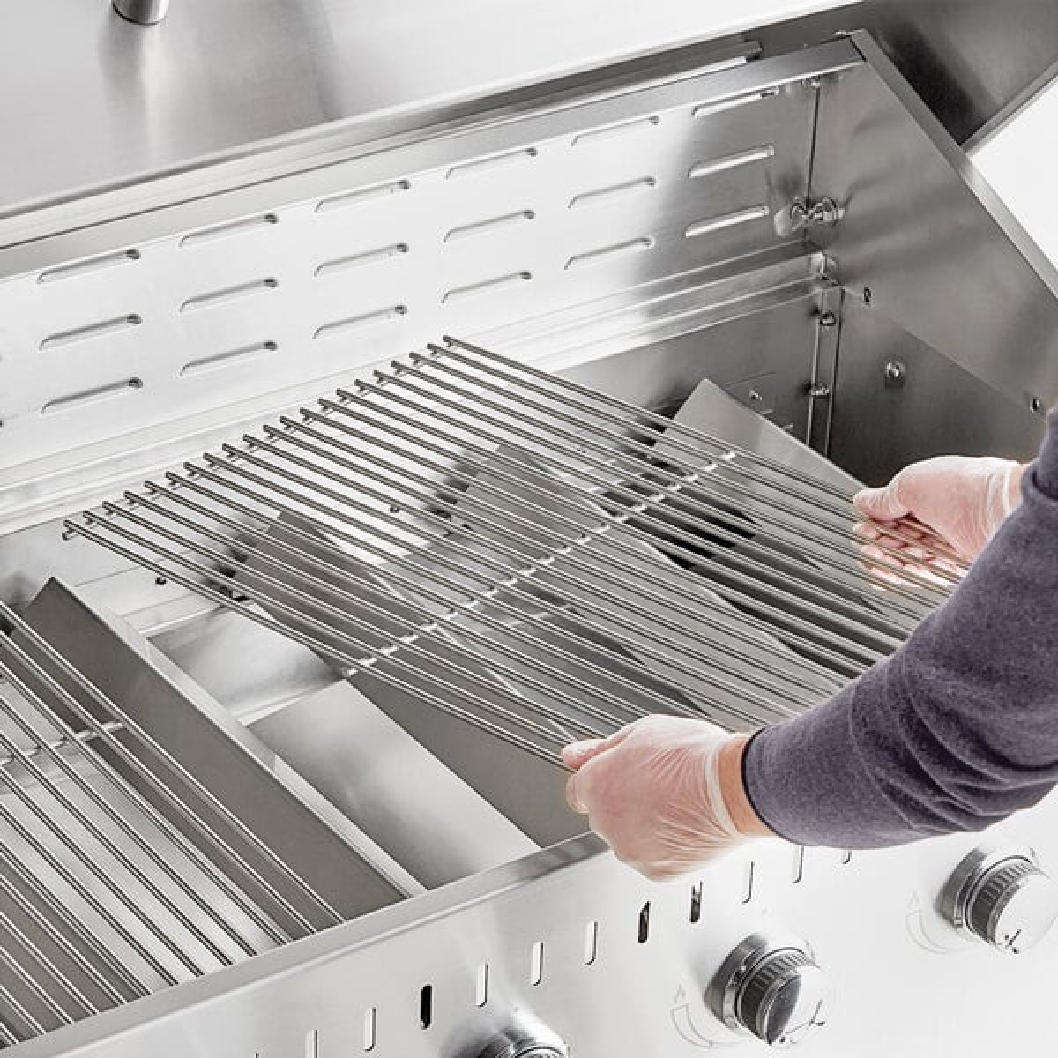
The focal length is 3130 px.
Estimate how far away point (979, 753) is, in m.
1.582
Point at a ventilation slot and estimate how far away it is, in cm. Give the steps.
Position in the image: (89, 265)
Endpoints: (37, 279), (140, 254)
Size in the image = √((140 - 37)² + (279 - 254)²) = 106 px
Physical size ≈ 7.0 cm
Depth = focal length · physical size / size in the image = 3130 · 7.0 / 106 = 206.7 cm
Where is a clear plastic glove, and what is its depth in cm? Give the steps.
Position in the image: (656, 794)
Endpoints: (566, 746), (743, 840)
Size in the image = √((743 - 566)² + (840 - 746)²) = 200 px
Physical size ≈ 11.2 cm
Depth = focal length · physical size / size in the image = 3130 · 11.2 / 200 = 175.3 cm
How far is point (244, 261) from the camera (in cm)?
215.5
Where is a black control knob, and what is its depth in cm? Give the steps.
Position in the image: (771, 991)
Endpoints: (715, 977), (829, 1005)
Size in the image = √((829 - 715)² + (1005 - 977)²) = 117 px
Physical size ≈ 6.8 cm
Depth = focal length · physical size / size in the image = 3130 · 6.8 / 117 = 181.9 cm
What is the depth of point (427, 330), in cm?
227.9
